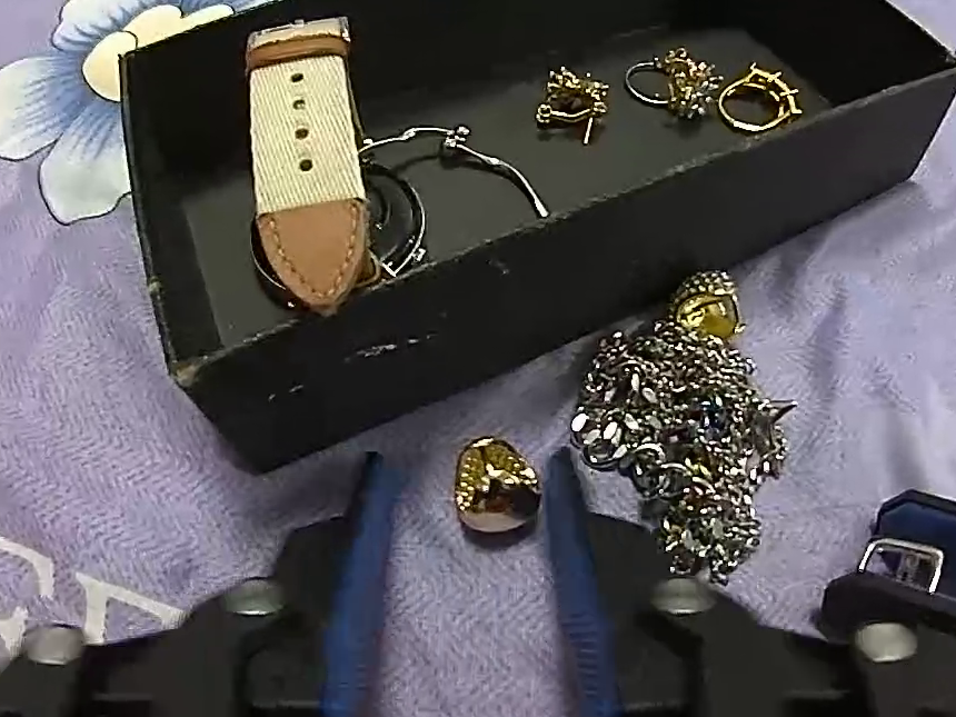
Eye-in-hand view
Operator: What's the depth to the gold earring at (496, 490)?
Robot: ~4.7 in.
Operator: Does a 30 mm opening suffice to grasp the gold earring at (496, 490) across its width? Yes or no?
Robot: Yes.
